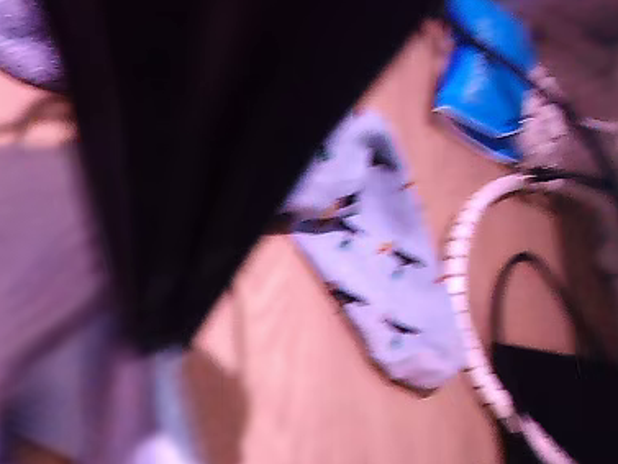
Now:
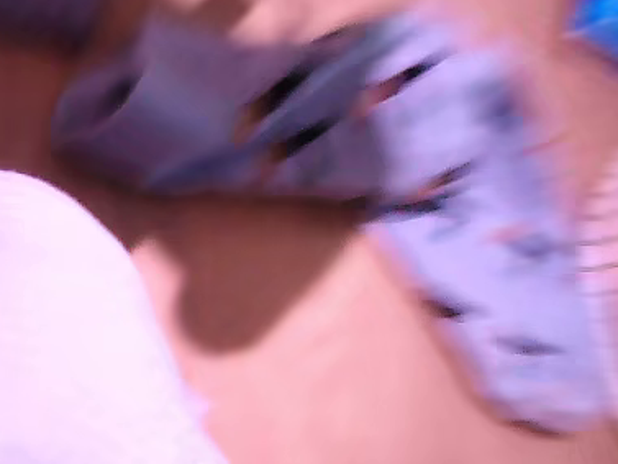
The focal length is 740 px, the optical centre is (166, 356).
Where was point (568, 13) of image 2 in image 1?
[437, 93]
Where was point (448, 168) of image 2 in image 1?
[346, 194]
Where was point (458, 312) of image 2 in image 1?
[356, 299]
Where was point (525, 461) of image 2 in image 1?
[406, 411]
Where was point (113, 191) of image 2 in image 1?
hidden
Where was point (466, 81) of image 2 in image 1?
[357, 134]
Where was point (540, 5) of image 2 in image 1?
[414, 87]
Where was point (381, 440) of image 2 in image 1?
[302, 387]
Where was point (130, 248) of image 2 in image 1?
hidden
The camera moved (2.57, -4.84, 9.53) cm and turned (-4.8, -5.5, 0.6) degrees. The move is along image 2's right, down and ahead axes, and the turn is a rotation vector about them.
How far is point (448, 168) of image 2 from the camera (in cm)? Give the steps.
Same point in image 1: (346, 194)
Lens distortion: small
With the camera's turn undone = (346, 194) rotated by (4.8, 5.5, -0.6) degrees = (426, 119)
Shift in y = 119 - 168 = -49 px
Pixels from centre = 119 - 356 = -237 px
Depth = (focal length * move down - pixels from centre * move ahead) / shift = (740 * (-4.84) - (-237) * 9.53) / (-49) = (-3581.6 - (-2258.61)) / (-49) = -1322.99 / (-49) = 27.0 cm
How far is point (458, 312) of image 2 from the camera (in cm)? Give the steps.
Same point in image 1: (356, 299)
Lens distortion: small
With the camera's turn undone = (356, 299) rotated by (4.8, 5.5, -0.6) degrees = (435, 231)
Shift in y = 231 - 312 = -81 px
Pixels from centre = 231 - 356 = -125 px
Depth = (focal length * move down - pixels from centre * move ahead) / shift = (740 * (-4.84) - (-125) * 9.53) / (-81) = (-3581.6 - (-1191.25)) / (-81) = -2390.35 / (-81) = 29.5 cm
